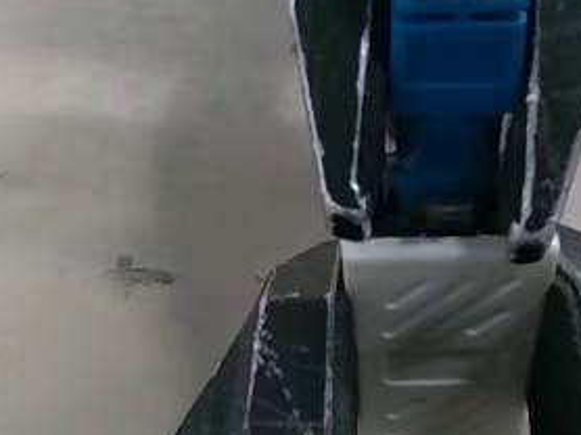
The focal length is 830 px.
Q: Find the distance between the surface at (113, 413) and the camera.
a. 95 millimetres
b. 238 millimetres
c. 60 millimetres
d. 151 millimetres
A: a
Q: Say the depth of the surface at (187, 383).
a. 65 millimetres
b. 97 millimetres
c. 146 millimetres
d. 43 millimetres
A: b
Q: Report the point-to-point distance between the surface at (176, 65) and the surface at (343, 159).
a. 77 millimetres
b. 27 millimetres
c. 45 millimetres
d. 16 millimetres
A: a
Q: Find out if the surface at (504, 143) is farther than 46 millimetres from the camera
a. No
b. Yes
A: b
